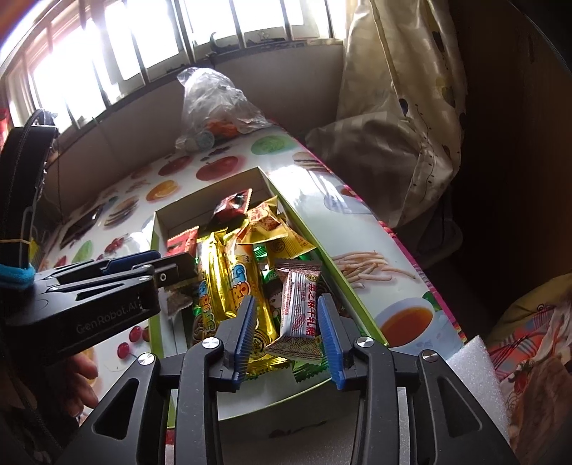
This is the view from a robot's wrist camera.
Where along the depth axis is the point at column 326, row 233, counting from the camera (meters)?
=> approximately 0.214 m
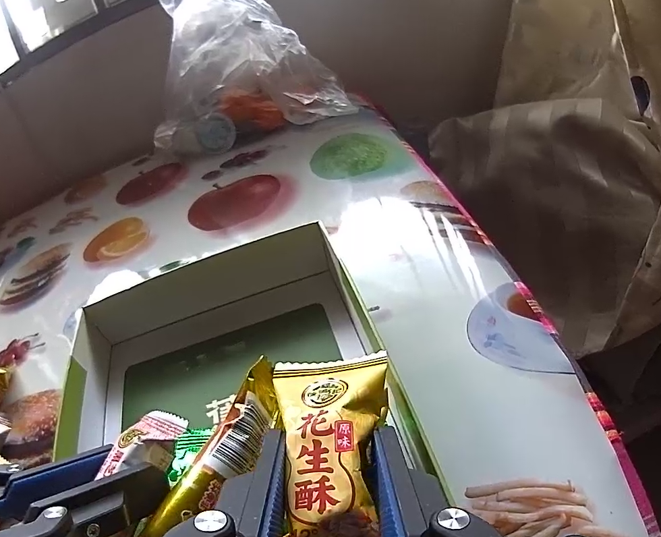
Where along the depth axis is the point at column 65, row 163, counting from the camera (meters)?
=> approximately 0.524 m
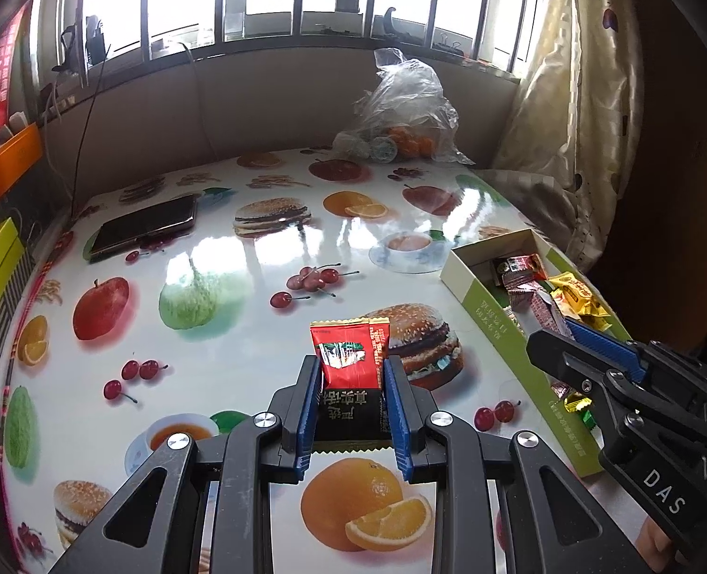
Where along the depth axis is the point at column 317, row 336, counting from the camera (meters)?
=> approximately 0.131 m
